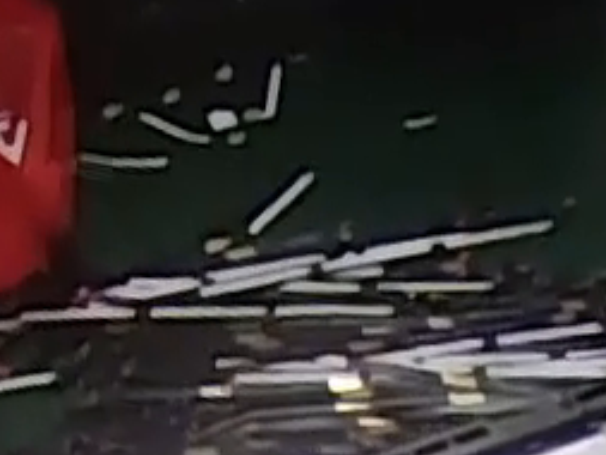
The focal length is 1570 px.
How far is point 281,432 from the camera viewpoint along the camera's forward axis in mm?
403

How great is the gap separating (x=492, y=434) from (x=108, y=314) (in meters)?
0.260

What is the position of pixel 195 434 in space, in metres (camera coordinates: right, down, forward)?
(-0.028, 0.054, 0.406)

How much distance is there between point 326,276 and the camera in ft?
1.485

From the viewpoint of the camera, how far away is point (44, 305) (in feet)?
1.482

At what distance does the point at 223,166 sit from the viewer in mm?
502

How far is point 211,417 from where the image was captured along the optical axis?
40.9 centimetres

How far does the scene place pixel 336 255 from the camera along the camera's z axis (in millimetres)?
459

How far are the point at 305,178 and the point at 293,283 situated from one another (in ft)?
0.145

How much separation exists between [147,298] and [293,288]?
0.139 ft

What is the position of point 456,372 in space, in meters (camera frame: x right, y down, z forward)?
(0.040, 0.038, 0.413)

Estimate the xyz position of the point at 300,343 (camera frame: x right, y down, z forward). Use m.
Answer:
(-0.001, 0.032, 0.427)

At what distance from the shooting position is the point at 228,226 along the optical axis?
47.4 cm

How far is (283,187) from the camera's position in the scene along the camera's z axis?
0.483 meters

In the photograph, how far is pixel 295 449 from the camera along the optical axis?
15.72 inches
